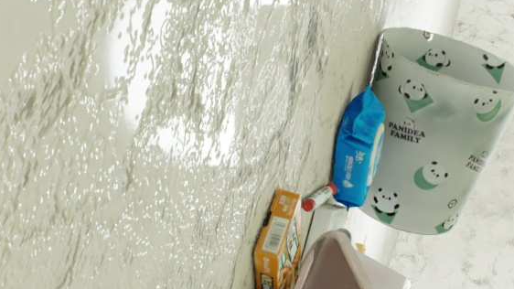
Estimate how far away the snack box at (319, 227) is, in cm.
113.8
